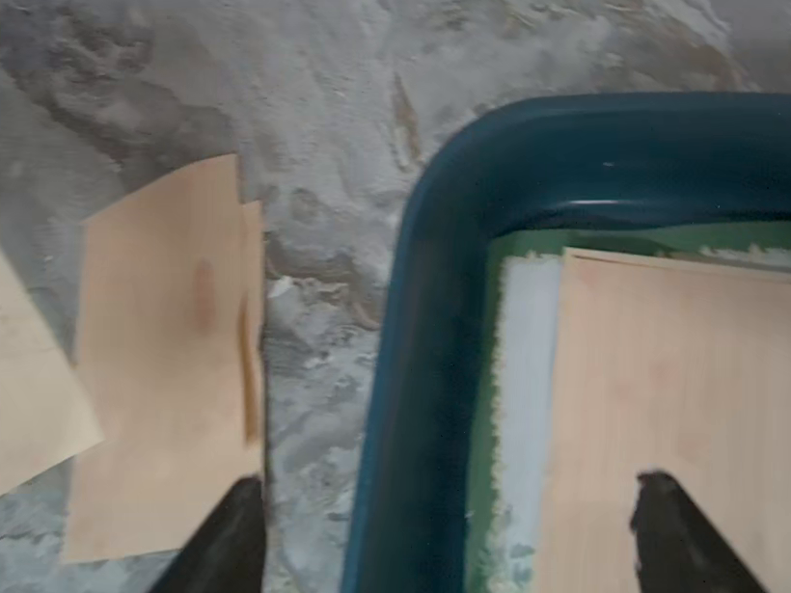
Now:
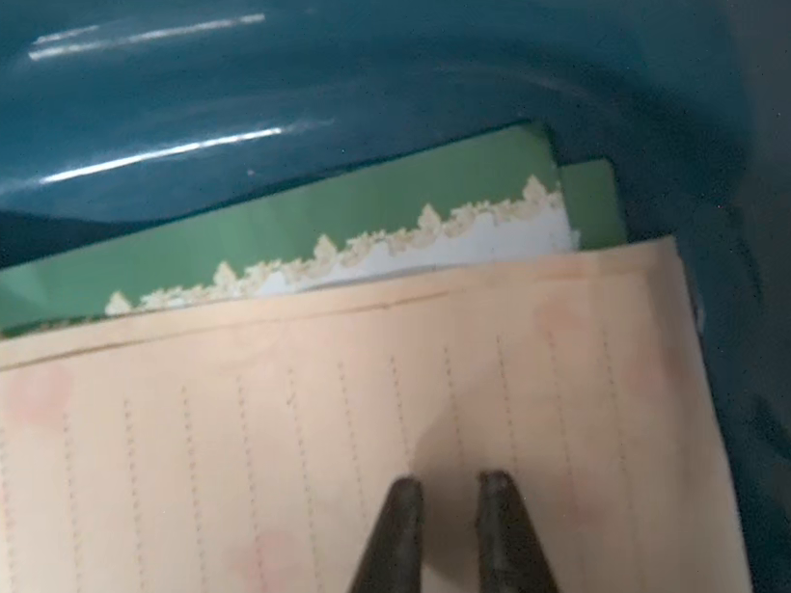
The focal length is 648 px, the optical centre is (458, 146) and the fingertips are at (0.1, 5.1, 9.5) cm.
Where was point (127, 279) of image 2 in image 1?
[626, 243]
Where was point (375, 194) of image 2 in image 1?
[733, 233]
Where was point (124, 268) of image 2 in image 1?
[626, 239]
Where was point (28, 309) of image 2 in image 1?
[588, 242]
